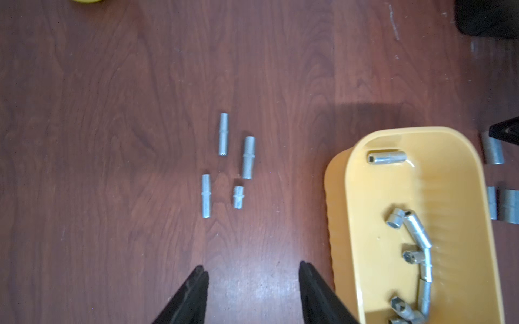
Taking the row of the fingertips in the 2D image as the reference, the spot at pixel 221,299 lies below it.
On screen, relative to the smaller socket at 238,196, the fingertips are lower.
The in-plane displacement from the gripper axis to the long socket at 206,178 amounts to 0.058m left and 0.021m down.
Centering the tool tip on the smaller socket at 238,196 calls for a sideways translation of 0.021m left.
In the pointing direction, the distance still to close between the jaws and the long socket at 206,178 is 0.119m.
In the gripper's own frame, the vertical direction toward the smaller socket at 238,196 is down.
